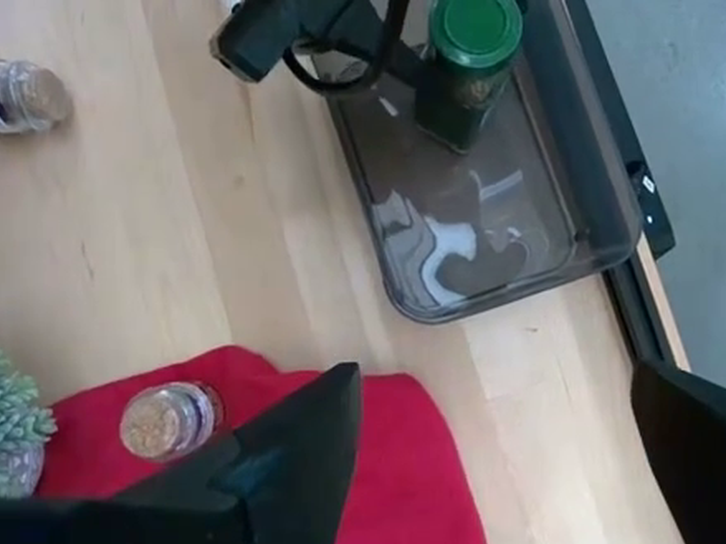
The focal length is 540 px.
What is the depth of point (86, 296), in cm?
33.7
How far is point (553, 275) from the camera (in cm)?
35.2
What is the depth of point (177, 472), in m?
0.062
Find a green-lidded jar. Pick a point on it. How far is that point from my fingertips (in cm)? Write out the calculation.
Where the fingertips would meet: pixel (492, 390), depth ~ 10.9 cm
Green-lidded jar: pixel (473, 25), depth ~ 25.4 cm
Forward = object depth - fingertip depth = 25.4 - 10.9 = 14.5 cm
Right of the fingertips ~ 0.5 cm
Down from the fingertips ~ -14.9 cm
Distance = sqrt(forward**2 + right**2 + down**2) = sqrt(14.5**2 + 0.5**2 + (-14.9)**2) = 20.8 cm
